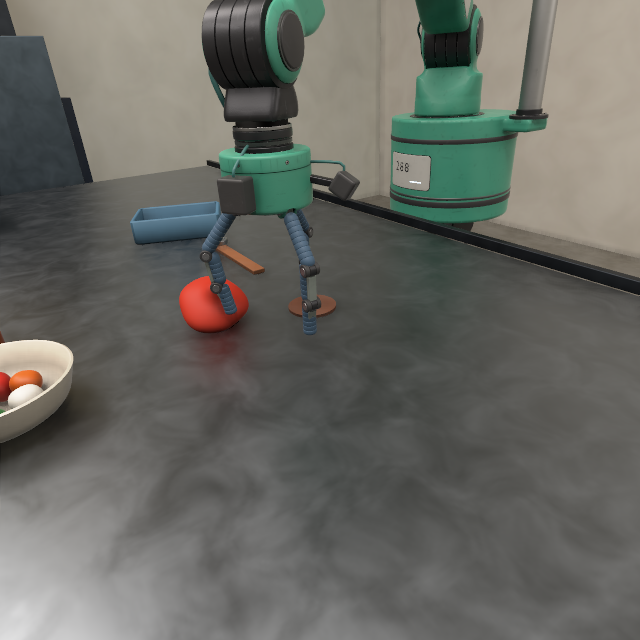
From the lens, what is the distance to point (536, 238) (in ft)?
11.216

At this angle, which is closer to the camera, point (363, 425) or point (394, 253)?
point (363, 425)

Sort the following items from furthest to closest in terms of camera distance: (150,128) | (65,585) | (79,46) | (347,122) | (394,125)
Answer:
1. (347,122)
2. (150,128)
3. (79,46)
4. (394,125)
5. (65,585)

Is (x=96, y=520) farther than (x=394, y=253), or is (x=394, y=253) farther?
(x=394, y=253)

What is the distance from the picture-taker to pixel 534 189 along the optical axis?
3428 mm

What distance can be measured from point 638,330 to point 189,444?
20.90 inches

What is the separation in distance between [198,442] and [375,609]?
0.694 ft

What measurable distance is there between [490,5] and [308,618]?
405.6cm

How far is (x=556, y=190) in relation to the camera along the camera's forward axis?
10.799 ft

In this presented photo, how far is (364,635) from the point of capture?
0.885 feet

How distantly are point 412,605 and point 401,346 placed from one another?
1.007ft

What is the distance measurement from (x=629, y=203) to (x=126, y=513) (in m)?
3.441

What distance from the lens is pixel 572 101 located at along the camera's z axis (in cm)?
302.6

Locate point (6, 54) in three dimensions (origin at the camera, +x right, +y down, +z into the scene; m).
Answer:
(-0.971, -0.822, 1.428)

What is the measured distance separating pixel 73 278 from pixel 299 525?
66.6 cm

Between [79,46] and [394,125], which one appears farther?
[79,46]

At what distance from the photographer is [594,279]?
0.683 m

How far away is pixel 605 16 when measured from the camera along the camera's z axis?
2734 millimetres

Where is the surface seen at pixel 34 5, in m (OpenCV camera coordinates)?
(-1.759, -1.937, 2.842)

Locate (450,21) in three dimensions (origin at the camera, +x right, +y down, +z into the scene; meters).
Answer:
(0.298, -0.681, 1.053)

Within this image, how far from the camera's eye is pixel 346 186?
0.496 metres

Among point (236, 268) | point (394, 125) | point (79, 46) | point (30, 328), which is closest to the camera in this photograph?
point (30, 328)

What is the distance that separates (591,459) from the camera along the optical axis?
380mm
